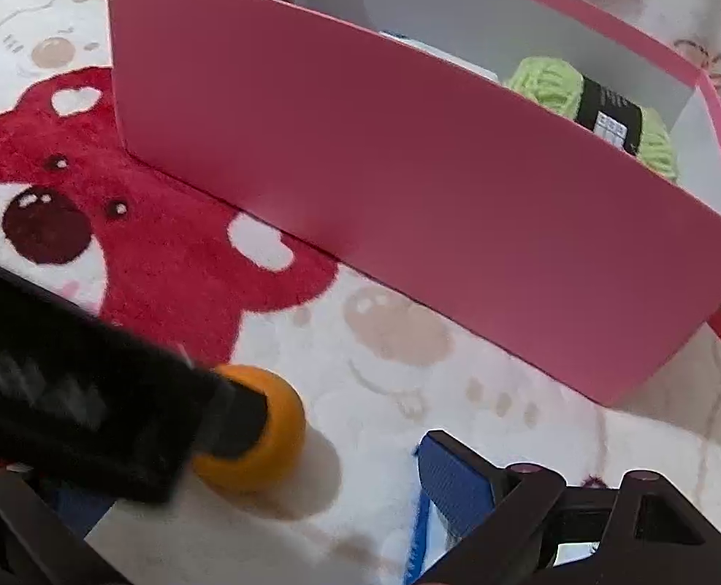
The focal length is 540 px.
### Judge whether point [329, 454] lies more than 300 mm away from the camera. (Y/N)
N

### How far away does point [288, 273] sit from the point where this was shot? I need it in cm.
I'd say 23.3 cm.

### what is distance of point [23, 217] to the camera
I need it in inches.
Point [23, 217] sits about 8.5 in away.

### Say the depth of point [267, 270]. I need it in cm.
I'd say 23.1 cm.

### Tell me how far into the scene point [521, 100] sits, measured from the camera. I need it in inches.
About 6.3 in from the camera.

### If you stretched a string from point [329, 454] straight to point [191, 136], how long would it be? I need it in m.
0.151 m or so.

